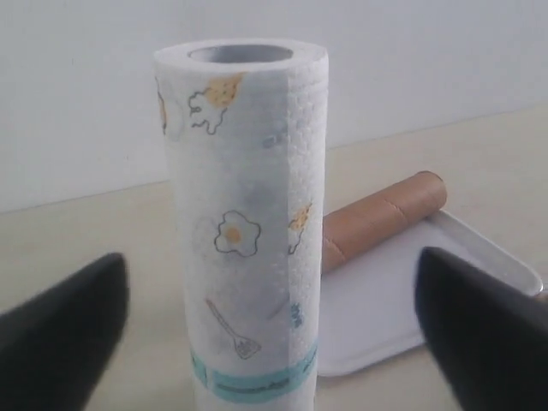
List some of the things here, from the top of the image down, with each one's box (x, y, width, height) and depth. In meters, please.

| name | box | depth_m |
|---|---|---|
| white paper towel roll | [155, 39, 173, 372] | 0.170 |
| brown cardboard tube | [322, 171, 125, 102] | 0.429 |
| white tray | [319, 211, 224, 166] | 0.373 |

